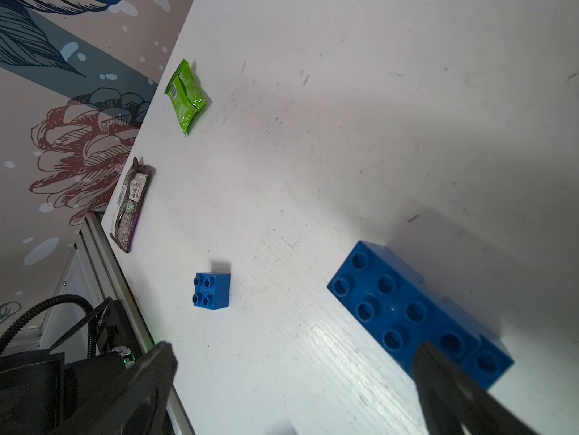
Tell me by how much the brown snack bar seen at (130, 203) is farther from the camera than pixel (244, 323). (Unit: mm) Format: JSON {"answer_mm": 128}
Compared with pixel (462, 281), is pixel (279, 352) closer to the camera? Format: JSON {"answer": false}
Range to pixel (323, 33)? (Unit: mm) Format: JSON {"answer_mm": 232}
How far from pixel (280, 184) is the brown snack bar seen at (130, 203)? (Unit: mm) Format: JSON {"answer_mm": 264}
